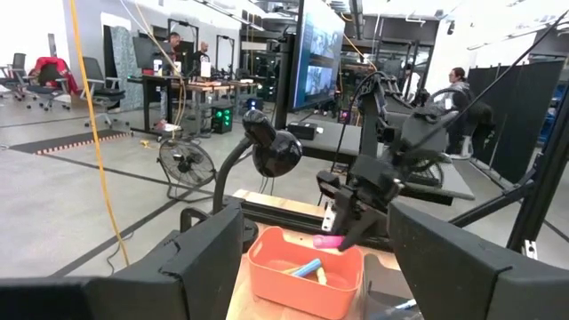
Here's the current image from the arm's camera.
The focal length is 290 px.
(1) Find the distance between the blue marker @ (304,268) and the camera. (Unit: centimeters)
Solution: Approx. 58cm
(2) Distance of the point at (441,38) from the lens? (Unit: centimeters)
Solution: Approx. 570cm
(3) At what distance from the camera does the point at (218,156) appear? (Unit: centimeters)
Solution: Approx. 390cm
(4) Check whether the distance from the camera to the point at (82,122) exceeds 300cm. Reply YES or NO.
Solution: YES
